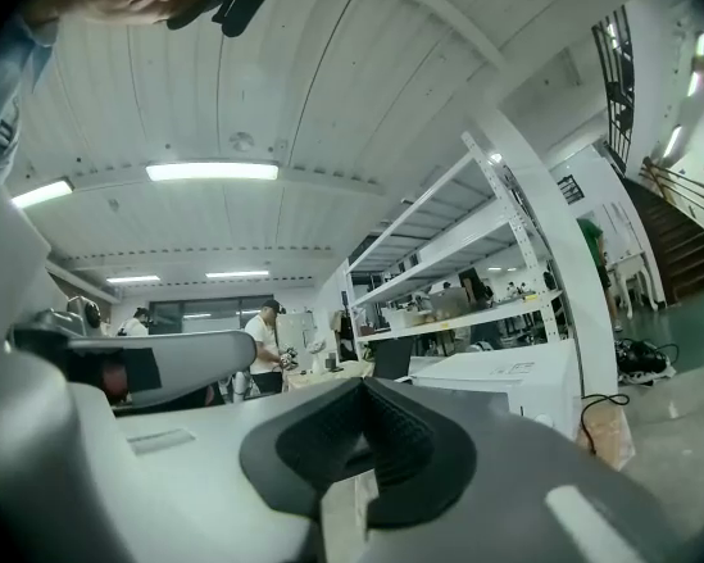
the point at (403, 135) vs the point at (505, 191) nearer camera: The point at (505, 191)
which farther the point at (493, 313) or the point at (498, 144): The point at (498, 144)
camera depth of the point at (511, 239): 1.031 meters
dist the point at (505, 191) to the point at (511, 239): 0.487 meters
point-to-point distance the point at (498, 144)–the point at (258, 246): 3.610 meters
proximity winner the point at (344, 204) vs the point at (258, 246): The point at (344, 204)
